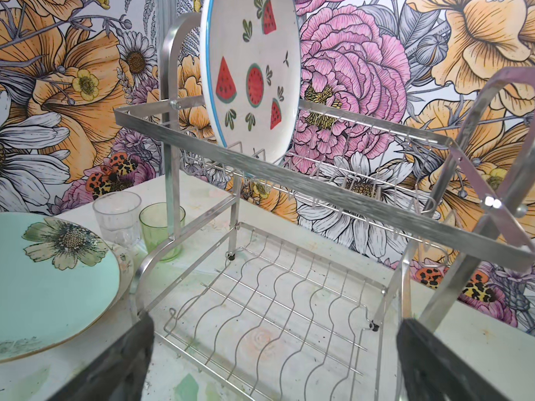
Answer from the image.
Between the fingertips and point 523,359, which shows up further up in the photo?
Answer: the fingertips
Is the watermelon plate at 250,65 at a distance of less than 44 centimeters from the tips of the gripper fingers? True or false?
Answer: true
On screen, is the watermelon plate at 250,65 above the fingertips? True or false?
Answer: true
